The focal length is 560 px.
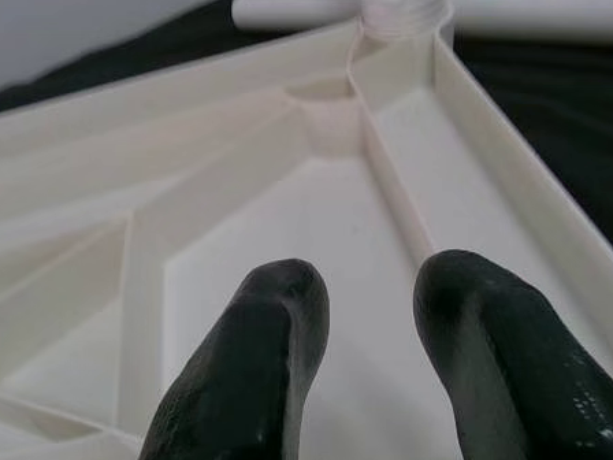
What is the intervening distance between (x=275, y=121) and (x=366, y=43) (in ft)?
0.219

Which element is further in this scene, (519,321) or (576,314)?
(576,314)

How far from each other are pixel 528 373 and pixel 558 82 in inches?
11.07

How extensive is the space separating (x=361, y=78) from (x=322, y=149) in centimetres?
4.1

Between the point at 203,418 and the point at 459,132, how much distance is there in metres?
0.207

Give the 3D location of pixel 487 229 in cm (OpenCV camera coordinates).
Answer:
(6.4, 0.0, 19.4)

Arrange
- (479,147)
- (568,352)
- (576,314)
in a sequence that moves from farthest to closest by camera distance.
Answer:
(479,147) > (576,314) > (568,352)

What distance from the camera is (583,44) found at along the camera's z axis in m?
0.318

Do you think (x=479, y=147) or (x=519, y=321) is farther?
(x=479, y=147)

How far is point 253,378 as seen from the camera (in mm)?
63

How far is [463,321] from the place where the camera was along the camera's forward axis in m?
0.080

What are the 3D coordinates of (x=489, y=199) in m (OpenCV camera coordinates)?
(0.068, -0.011, 0.206)

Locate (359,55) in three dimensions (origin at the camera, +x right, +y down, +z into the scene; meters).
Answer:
(0.025, -0.083, 0.265)

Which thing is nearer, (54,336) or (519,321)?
(519,321)

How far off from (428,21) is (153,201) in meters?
0.152

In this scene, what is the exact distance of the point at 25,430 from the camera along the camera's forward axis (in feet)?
0.584

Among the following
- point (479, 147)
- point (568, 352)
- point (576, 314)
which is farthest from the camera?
point (479, 147)

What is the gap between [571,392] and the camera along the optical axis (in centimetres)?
6.0

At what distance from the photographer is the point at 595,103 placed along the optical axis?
0.926ft

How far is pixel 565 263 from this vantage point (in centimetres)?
17.1

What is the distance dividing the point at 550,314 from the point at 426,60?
0.218 m

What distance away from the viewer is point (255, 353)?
66 millimetres

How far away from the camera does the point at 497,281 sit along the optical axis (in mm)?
79
